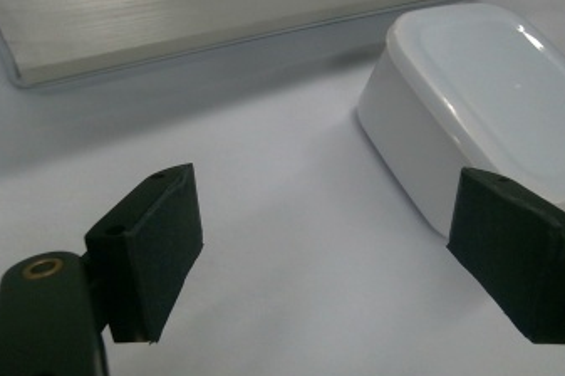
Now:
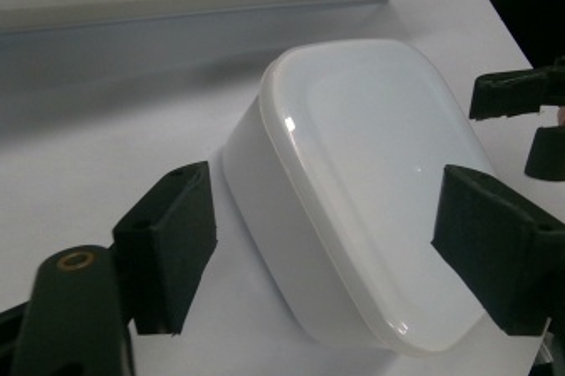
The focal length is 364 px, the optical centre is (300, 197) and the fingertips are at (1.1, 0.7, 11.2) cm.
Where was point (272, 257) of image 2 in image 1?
[403, 173]
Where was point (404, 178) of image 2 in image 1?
[507, 90]
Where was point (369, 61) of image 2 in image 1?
[466, 17]
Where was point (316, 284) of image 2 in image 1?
[443, 179]
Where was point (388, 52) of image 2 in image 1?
[480, 11]
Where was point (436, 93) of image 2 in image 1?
[528, 35]
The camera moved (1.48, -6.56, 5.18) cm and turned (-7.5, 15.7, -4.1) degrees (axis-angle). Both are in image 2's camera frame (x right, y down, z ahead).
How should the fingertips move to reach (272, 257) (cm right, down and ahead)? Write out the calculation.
In image 1: (403, 173)
Lens distortion: small
With the camera's turn undone = (403, 173) rotated by (7.5, -15.7, 4.1) degrees = (304, 130)
Disparity in y = 130 − 257 = -127 px
Pixels from centre = 130 − 197 = -67 px
Depth = (focal length × move down − pixels from centre × move ahead) ÷ disparity = (364 × (-6.56) − (-67) × 5.18) ÷ (-127) = (-2387.84 − (-347.06)) ÷ (-127) = -2040.78 ÷ (-127) = 16.1 cm
Right of the camera = (x − centre x) × depth ÷ focal length = (272 − 300) × 16.1 ÷ 364 = -1.2 cm
Down from the camera = (y − centre y) × depth ÷ focal length = (257 − 197) × 16.1 ÷ 364 = 2.7 cm
Offset = (right, down, depth) − fingertips = (-1.2, 2.7, 16.1) − (1.1, 0.7, 11.2) = (-2.3, 2.0, 4.9) cm
Would the fingertips close on that exact spot? no
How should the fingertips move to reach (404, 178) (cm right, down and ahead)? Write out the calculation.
In image 1: (507, 90)
Lens distortion: small
With the camera's turn undone = (507, 90) rotated by (7.5, -15.7, 4.1) degrees = (404, 62)
Disparity in y = 62 − 178 = -116 px
Pixels from centre = 62 − 197 = -135 px
Depth = (focal length × move down − pixels from centre × move ahead) ÷ disparity = (364 × (-6.56) − (-135) × 5.18) ÷ (-116) = (-2387.84 − (-699.3)) ÷ (-116) = -1688.54 ÷ (-116) = 14.6 cm
Right of the camera = (x − centre x) × depth ÷ focal length = (404 − 300) × 14.6 ÷ 364 = 4.2 cm
Down from the camera = (y − centre y) × depth ÷ focal length = (178 − 197) × 14.6 ÷ 364 = -0.8 cm
Offset = (right, down, depth) − fingertips = (4.2, -0.8, 14.6) − (1.1, 0.7, 11.2) = (3.1, -1.5, 3.4) cm
Would the fingertips close on that exact spot? no
